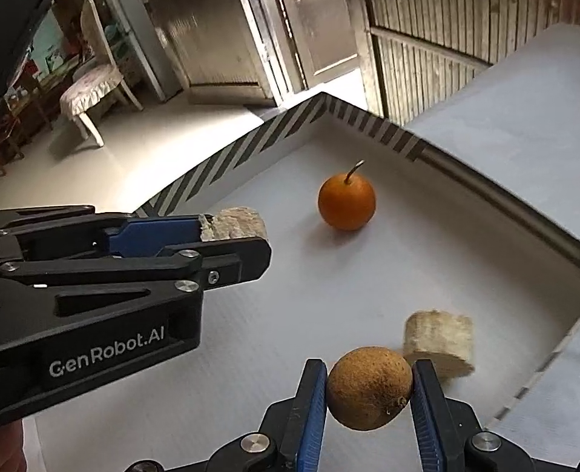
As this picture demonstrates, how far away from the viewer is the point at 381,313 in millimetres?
173

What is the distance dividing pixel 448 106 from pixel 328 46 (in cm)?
182.5

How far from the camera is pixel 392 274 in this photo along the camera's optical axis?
0.602ft

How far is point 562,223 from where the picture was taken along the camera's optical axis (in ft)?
0.562

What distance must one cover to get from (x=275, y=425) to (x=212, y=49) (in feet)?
6.995

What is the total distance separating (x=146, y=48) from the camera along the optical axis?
2.177m

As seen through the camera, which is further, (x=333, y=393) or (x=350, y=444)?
(x=350, y=444)

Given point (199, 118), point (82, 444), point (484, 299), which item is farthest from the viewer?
point (199, 118)

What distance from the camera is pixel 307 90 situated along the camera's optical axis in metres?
1.936

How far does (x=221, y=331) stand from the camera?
19.6cm

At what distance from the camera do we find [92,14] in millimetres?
1941

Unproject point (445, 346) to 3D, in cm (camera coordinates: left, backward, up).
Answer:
(-5.7, -12.4, -4.0)

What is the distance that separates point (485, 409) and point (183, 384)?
0.492 feet

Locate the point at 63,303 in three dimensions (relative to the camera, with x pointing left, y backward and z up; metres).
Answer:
(0.056, -0.078, -0.014)

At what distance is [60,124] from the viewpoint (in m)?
3.402

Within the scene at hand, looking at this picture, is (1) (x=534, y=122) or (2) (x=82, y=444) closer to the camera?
(2) (x=82, y=444)

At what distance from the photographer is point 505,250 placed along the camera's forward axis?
165mm

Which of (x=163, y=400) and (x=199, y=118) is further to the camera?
(x=199, y=118)

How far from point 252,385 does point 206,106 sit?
2261 millimetres

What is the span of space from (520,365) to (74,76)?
131.43 inches

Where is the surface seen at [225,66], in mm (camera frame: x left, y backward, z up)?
(389, -1915, 936)

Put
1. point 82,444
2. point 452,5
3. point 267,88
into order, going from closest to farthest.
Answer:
point 82,444 < point 452,5 < point 267,88

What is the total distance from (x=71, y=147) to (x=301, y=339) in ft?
10.735
